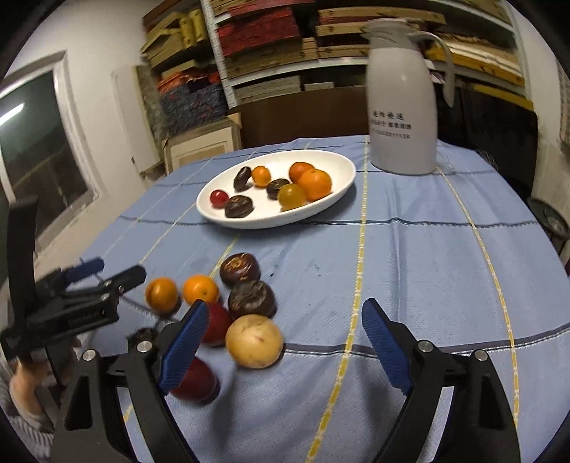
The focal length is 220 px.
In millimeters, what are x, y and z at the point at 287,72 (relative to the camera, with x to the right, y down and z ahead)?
(6, -935, 942)

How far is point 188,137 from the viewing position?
1217 mm

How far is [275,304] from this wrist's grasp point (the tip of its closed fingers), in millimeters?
56

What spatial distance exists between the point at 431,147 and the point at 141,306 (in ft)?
1.657

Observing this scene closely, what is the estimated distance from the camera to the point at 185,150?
1.259 metres

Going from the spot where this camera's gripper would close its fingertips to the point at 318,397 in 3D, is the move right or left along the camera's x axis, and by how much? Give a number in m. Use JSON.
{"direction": "right", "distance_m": 0.020}

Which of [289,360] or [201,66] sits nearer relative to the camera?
[289,360]

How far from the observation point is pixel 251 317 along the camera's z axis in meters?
0.152

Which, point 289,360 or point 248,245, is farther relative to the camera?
point 248,245

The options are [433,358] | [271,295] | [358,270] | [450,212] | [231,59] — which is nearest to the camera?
[433,358]

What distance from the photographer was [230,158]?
611 millimetres

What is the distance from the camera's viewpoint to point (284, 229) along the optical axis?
276 mm

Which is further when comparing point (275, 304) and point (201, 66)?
point (201, 66)

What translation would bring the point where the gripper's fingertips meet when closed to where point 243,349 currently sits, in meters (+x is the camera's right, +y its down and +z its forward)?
(-0.031, 0.036, 0.006)

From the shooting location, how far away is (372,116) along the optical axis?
32.6 cm

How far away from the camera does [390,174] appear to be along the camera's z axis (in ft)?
1.145

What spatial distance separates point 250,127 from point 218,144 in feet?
0.733

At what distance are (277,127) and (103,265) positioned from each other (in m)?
1.118

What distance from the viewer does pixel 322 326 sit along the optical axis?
0.166 m

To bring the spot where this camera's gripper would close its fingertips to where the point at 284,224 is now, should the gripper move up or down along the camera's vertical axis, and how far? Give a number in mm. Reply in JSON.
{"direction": "up", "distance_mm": 58}

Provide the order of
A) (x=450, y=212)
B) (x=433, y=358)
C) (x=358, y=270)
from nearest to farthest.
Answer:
(x=433, y=358) → (x=358, y=270) → (x=450, y=212)

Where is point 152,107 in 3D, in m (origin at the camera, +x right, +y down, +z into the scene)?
(-0.977, -0.986, 1.154)

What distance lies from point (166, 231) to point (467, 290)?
432 millimetres

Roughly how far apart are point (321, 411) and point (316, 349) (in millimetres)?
50

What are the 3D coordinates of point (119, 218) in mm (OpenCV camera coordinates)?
(-450, -67, 462)

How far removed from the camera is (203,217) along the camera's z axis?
350mm

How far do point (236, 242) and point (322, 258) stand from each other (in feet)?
0.377
